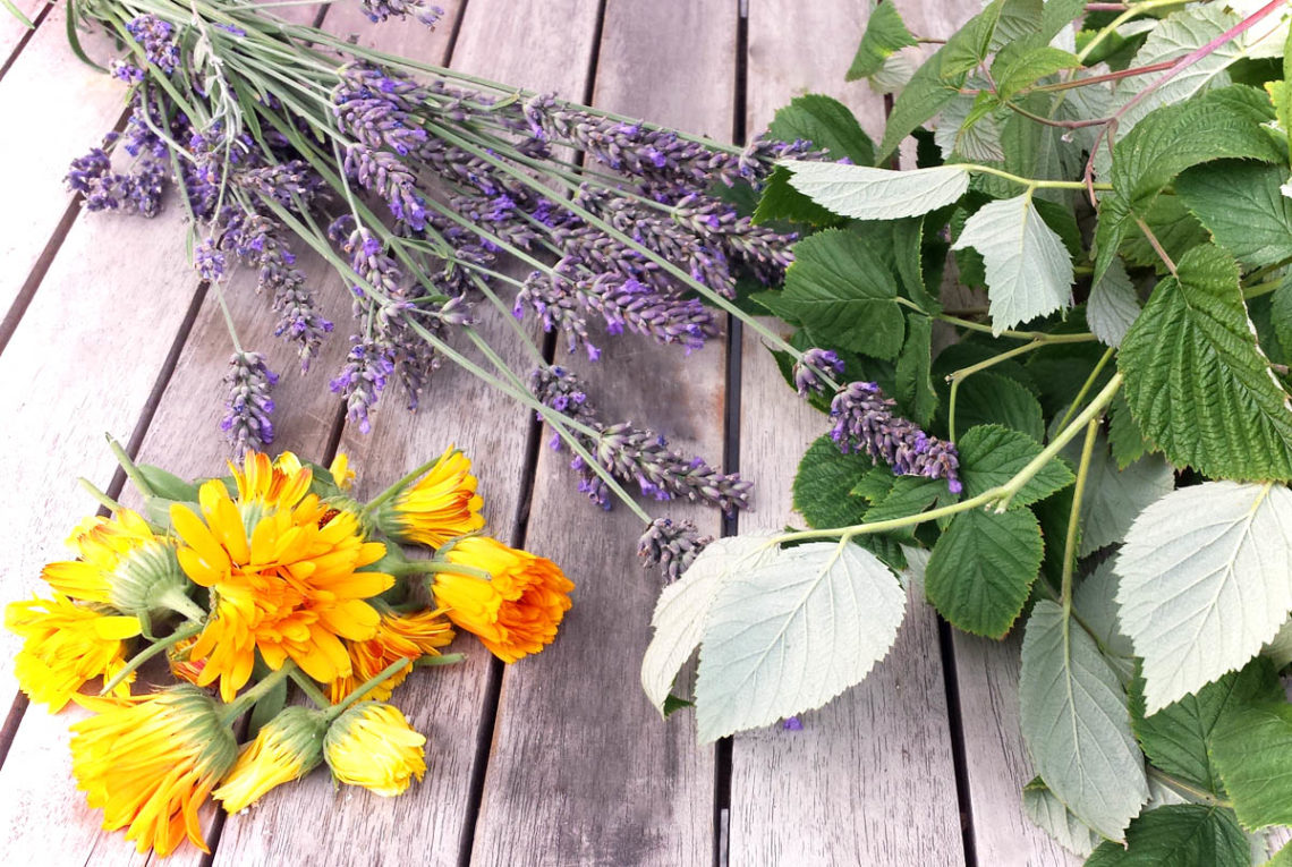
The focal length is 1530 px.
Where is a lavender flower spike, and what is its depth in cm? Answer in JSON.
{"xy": [891, 435], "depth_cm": 39.8}
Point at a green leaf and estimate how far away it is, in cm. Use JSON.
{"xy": [1078, 724], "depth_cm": 37.4}
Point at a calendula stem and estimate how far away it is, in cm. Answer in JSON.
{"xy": [150, 654], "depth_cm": 36.7}
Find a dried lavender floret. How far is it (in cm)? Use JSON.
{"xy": [637, 455], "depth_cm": 42.0}
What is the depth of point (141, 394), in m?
0.456
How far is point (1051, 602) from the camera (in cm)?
39.0
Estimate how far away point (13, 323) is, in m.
0.474
